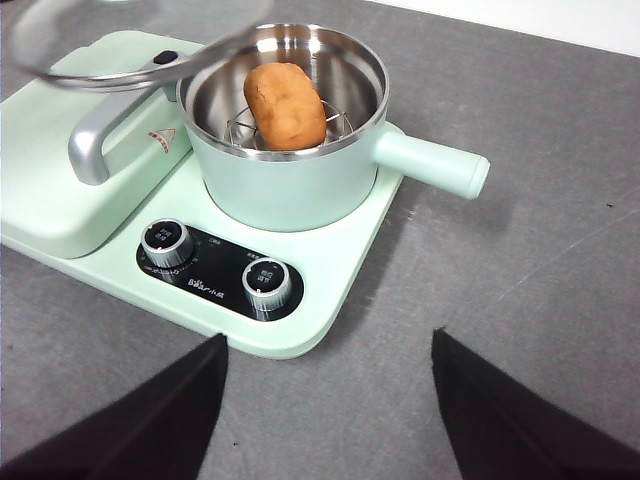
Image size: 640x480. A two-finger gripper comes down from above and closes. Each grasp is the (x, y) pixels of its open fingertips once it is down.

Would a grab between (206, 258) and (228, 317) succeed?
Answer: No

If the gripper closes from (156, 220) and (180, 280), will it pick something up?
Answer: Yes

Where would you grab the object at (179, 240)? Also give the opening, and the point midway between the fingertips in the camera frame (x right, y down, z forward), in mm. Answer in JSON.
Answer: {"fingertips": [[158, 214], [180, 287]], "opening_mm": 74, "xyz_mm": [-121, 8, 344]}

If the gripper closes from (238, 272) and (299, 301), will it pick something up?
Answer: Yes

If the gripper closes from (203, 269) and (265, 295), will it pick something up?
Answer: No

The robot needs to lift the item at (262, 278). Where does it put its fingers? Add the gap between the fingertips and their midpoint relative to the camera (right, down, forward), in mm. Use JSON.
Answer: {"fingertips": [[230, 295], [304, 280]], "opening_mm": 54, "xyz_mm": [-43, 36, 325]}

